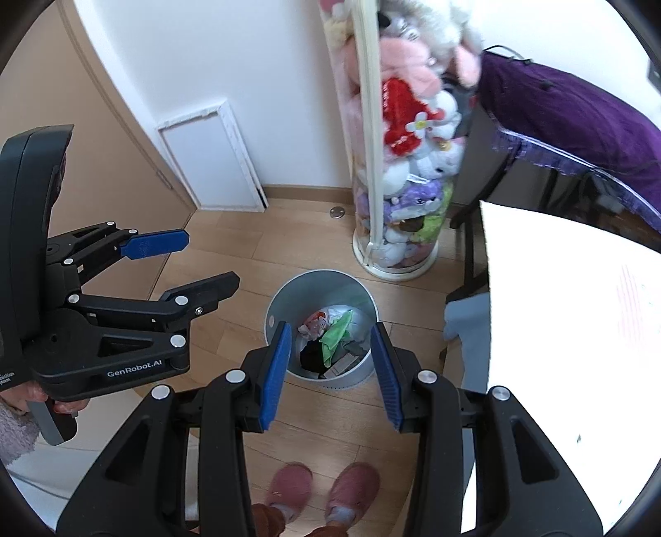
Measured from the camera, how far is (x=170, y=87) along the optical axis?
59.8 centimetres

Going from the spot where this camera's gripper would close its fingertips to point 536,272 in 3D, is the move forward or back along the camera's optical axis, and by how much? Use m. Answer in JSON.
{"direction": "forward", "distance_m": 0.089}

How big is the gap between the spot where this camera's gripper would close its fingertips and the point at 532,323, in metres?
0.218

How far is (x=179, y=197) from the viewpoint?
3.338 ft

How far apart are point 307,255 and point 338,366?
0.402 metres

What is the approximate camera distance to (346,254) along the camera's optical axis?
864mm

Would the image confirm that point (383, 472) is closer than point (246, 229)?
Yes

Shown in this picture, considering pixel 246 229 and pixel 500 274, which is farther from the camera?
pixel 246 229

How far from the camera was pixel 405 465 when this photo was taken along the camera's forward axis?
1.669 feet

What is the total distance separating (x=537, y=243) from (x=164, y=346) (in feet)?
1.185

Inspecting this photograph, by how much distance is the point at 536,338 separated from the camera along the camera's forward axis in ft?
0.612

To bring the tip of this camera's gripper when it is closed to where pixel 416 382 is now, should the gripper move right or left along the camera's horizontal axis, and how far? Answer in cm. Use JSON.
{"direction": "right", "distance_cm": 2.8}

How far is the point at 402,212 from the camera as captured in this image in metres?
0.540

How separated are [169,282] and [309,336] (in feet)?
2.296

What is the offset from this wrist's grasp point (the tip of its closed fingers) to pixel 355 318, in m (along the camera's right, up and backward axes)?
(0.072, -0.115, -0.583)

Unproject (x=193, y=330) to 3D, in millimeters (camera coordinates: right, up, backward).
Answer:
(-499, -238, -818)

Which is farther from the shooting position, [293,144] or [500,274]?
[293,144]

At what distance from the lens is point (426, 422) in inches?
2.39

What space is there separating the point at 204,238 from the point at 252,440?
836 mm

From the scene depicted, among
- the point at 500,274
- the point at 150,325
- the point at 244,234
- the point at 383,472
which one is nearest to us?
the point at 150,325

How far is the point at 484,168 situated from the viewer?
621mm

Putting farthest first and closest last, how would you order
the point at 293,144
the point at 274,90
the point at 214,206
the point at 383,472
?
the point at 214,206, the point at 293,144, the point at 274,90, the point at 383,472

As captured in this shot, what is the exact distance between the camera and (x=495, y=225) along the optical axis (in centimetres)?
25.7

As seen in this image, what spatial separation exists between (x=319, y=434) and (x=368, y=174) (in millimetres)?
669

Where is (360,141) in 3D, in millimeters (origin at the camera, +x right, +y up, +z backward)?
(55, 228, -426)

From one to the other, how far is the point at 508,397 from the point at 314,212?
95.8cm

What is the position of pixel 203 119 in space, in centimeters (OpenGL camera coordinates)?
(-43.7, 50.4, -69.1)
